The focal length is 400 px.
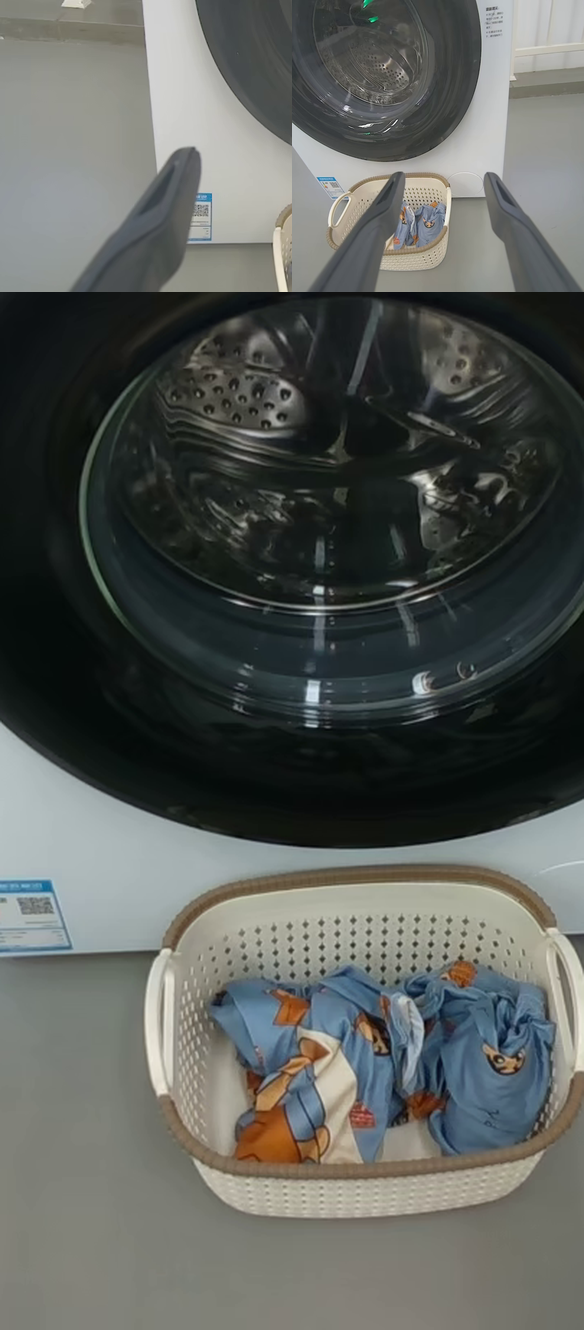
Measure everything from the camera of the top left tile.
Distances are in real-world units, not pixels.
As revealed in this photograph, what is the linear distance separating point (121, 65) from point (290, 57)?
0.764 m

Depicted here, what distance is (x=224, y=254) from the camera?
640 mm

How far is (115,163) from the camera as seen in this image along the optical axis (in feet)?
2.716

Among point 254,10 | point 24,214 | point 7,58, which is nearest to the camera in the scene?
point 254,10

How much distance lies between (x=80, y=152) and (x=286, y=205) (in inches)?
17.44

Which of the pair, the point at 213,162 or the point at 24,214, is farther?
the point at 24,214

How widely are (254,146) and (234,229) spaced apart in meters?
0.156

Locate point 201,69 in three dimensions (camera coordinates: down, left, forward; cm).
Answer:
(-8.4, -5.8, 45.2)

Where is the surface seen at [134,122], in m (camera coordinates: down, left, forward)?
(-0.049, 0.021, 0.926)

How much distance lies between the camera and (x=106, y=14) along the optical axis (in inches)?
47.65

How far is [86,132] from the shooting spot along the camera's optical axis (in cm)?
92.0

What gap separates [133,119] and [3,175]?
0.255m

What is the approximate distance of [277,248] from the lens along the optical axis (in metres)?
0.471

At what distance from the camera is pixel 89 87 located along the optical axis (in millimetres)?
1055

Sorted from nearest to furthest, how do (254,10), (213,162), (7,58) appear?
(254,10) → (213,162) → (7,58)

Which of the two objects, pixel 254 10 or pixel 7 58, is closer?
pixel 254 10

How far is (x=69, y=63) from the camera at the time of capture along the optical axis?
117.3 centimetres

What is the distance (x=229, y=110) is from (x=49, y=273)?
1.171 ft

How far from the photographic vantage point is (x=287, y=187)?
54.2 cm

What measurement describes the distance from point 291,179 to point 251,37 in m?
0.231

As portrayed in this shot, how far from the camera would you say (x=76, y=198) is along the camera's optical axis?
773 millimetres

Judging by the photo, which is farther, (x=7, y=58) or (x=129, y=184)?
(x=7, y=58)

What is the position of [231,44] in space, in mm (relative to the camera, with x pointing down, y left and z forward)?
(-101, -82, 396)
